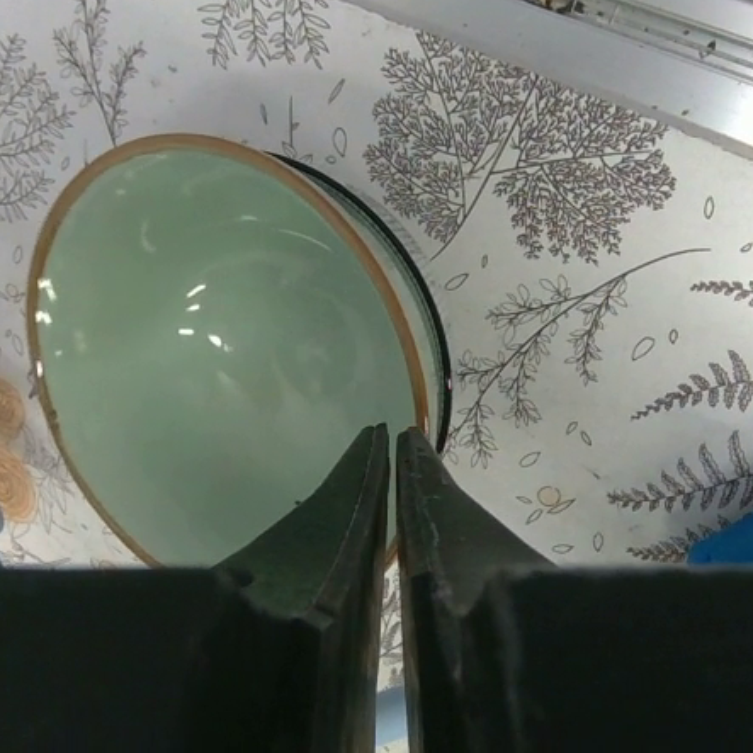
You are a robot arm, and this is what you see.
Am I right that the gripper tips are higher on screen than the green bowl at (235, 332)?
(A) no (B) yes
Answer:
A
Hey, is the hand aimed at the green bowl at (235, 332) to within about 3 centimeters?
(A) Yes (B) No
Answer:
B
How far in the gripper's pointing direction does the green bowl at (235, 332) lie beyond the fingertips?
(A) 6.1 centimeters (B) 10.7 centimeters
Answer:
A
